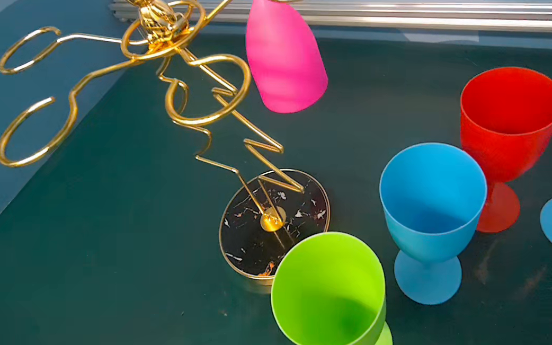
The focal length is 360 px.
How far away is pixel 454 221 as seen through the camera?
1.071ft

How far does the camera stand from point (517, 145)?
285mm

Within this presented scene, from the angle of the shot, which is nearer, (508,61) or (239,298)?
(239,298)

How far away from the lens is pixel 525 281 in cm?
35.7

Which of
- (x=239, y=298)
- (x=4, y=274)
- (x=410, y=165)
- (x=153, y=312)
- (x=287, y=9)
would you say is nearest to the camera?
(x=410, y=165)

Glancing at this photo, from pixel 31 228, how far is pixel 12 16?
37.6 centimetres

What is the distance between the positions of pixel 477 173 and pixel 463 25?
351 millimetres

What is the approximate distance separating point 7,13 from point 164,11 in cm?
64.2

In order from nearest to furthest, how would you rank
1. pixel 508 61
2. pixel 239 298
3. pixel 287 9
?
pixel 287 9 < pixel 239 298 < pixel 508 61

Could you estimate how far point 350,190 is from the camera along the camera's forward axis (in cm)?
49.8

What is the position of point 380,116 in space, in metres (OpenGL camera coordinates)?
(0.171, 0.084, -0.555)

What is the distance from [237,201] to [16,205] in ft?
1.50

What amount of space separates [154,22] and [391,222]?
0.23 metres

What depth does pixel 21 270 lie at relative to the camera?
624 millimetres

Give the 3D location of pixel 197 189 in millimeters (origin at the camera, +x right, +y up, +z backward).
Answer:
(-121, -25, -597)

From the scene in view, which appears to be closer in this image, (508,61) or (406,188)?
(406,188)

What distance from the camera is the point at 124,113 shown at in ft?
2.60

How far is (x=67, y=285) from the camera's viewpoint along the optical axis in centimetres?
57.4

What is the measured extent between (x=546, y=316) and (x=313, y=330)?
24.4 cm

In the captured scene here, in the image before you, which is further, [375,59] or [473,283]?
[375,59]

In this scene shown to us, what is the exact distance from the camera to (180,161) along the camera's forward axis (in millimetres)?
648

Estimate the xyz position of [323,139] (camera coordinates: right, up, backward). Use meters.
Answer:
(0.080, 0.051, -0.568)

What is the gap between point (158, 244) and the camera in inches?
22.02
